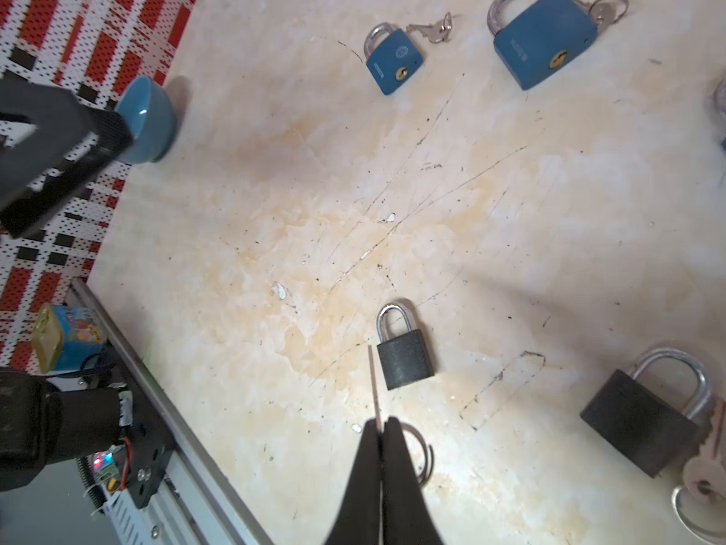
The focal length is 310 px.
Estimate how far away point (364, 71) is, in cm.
27.3
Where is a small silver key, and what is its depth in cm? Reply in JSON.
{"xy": [436, 32], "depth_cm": 23.9}
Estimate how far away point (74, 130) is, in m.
0.12
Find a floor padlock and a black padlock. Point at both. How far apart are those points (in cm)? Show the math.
Floor padlock: pixel (551, 32), depth ≈ 18.0 cm
Black padlock: pixel (406, 366), depth ≈ 18.9 cm
Difference across the image ≈ 20.5 cm
Depth difference = 18.9 - 18.0 = 0.9 cm
Total distance = sqrt(difference across the image^2 + depth difference^2) = sqrt(20.5^2 + 0.9^2) = 20.5 cm
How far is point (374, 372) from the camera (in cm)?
21.3
